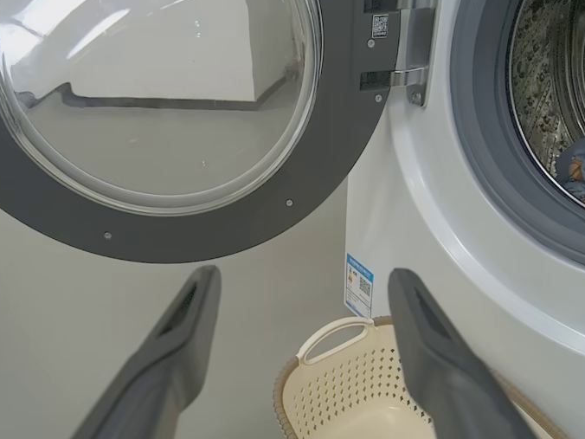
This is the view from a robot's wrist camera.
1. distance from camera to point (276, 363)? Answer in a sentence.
That's 63.0 centimeters.
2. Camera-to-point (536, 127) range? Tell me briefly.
Approximately 50.3 centimeters.
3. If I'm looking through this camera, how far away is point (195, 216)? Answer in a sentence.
The depth is 45.4 centimeters.
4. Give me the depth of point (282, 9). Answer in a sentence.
It's roughly 35.9 centimeters from the lens.
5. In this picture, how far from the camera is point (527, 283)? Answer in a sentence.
It's roughly 41.6 centimeters from the lens.
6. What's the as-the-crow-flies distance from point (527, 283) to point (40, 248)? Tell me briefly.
Approximately 87.4 centimeters.
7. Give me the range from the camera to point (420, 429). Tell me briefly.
Close to 53.3 centimeters.
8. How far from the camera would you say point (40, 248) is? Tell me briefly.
Estimated at 86.9 centimeters.
